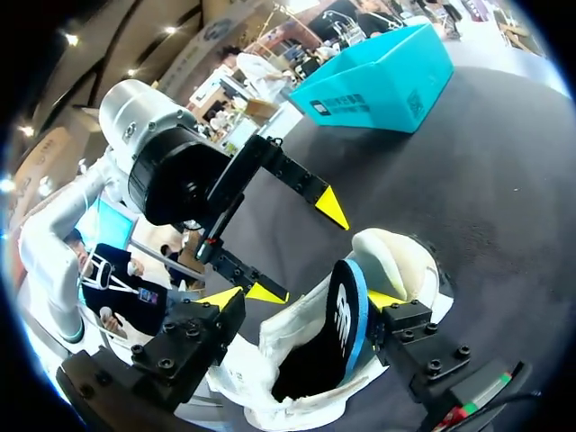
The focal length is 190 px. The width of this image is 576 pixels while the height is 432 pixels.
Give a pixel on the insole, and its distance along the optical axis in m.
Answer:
(346,316), 0.100 m

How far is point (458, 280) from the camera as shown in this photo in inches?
5.22

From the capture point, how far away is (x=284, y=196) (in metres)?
0.461

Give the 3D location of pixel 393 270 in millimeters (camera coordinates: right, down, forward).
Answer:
(50, 27, 92)

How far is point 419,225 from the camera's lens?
0.194 metres

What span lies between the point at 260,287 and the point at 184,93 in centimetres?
697.5

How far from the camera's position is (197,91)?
170.45 inches

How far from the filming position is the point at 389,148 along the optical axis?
29.0cm

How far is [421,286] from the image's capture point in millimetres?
87

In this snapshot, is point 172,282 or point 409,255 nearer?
point 409,255

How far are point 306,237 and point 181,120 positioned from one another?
10.34 inches

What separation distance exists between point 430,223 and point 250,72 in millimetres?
1784

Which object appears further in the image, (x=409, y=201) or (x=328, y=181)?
(x=328, y=181)

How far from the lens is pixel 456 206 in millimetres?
166

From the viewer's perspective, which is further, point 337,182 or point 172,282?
point 172,282

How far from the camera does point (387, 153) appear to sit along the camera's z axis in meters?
0.288

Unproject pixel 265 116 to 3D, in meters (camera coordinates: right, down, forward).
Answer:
(-0.254, -0.739, 1.174)

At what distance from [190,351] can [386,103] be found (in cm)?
36.6
